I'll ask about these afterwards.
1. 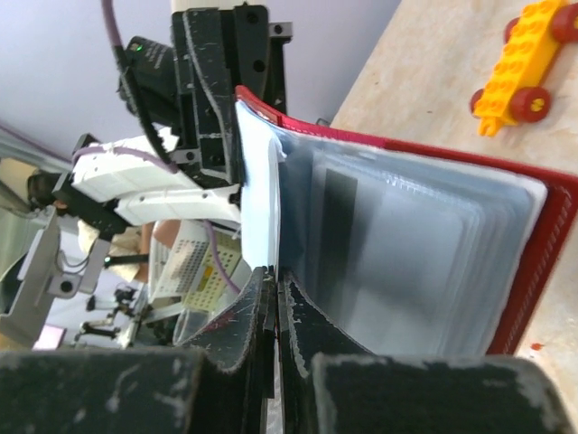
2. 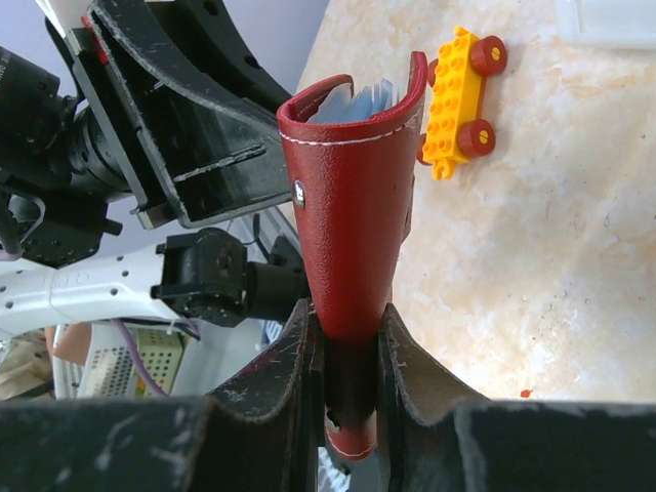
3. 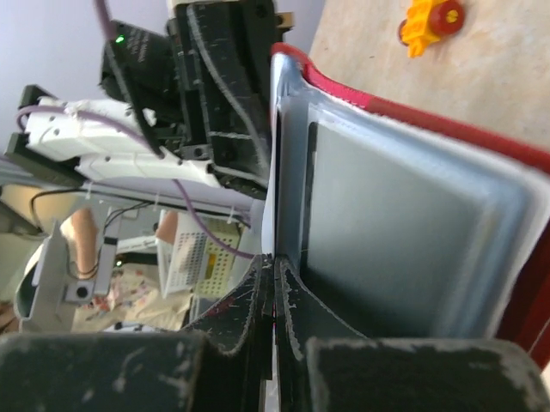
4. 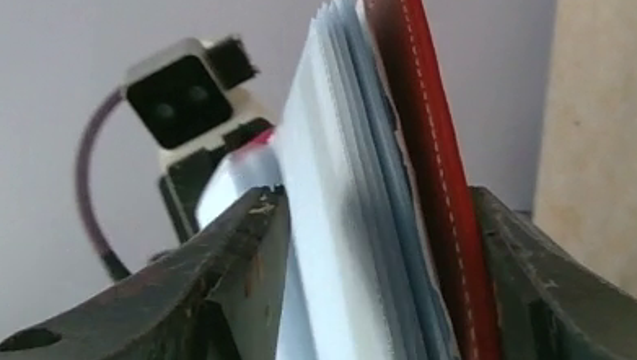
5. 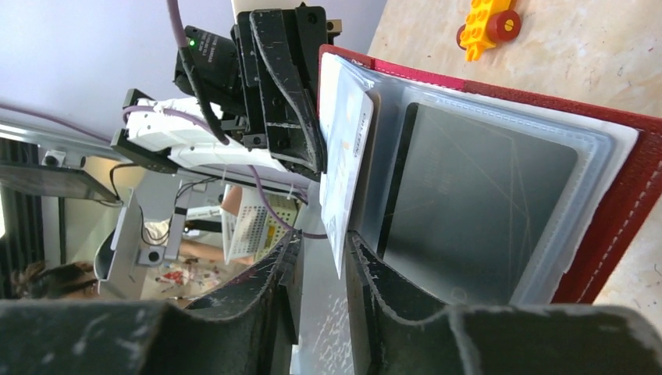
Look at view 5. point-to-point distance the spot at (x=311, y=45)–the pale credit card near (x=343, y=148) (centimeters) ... 10.9
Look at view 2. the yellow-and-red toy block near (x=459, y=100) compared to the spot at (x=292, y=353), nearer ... spot at (x=292, y=353)
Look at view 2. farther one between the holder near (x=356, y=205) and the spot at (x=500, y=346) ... spot at (x=500, y=346)
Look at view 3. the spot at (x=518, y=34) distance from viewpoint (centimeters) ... 25.5
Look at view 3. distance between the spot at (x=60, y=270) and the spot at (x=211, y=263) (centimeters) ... 35.8
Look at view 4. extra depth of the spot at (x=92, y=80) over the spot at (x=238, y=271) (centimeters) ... 62.3
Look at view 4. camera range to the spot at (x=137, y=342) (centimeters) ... 7.3
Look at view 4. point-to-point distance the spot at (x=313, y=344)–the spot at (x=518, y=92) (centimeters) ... 60.9
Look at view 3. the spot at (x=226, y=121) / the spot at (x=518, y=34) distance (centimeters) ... 21.3
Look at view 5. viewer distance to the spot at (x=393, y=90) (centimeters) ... 13.3
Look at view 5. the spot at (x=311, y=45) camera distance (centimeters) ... 23.1
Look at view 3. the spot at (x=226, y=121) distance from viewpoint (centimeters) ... 24.0
